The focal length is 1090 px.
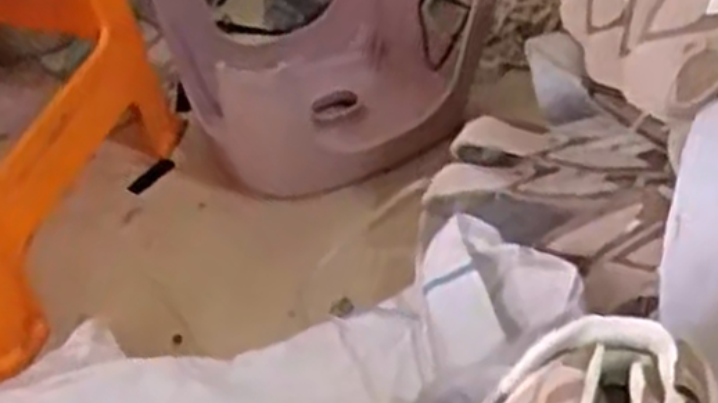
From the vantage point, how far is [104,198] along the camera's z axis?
1069 millimetres

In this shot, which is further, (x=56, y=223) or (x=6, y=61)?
(x=6, y=61)

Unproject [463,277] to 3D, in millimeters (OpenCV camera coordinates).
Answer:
(85, 62, 887)

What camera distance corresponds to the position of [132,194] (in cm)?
108.5

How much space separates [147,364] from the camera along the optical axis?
0.83m

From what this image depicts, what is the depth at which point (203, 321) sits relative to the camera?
0.96 m

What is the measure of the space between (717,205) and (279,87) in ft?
1.36

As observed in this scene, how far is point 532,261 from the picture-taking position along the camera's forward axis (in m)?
0.88

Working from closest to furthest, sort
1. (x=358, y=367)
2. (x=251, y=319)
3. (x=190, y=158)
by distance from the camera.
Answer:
(x=358, y=367) < (x=251, y=319) < (x=190, y=158)

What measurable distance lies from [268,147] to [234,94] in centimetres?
6.9

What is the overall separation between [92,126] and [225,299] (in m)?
0.20

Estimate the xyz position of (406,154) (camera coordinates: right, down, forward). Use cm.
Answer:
(4.7, -4.7, 107.7)

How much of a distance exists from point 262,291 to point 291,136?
14.6 cm

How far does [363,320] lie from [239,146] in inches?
8.20

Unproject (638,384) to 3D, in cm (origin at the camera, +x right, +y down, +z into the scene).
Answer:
(14.8, 9.7, 58.2)

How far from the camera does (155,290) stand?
0.96 m

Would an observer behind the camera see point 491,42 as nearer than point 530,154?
No

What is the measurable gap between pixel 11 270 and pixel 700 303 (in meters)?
0.58

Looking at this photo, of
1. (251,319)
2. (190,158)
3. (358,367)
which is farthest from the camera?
(190,158)

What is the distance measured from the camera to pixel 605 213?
2.927 ft

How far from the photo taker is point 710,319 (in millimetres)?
718

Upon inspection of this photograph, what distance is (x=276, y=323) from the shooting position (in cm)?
97.5
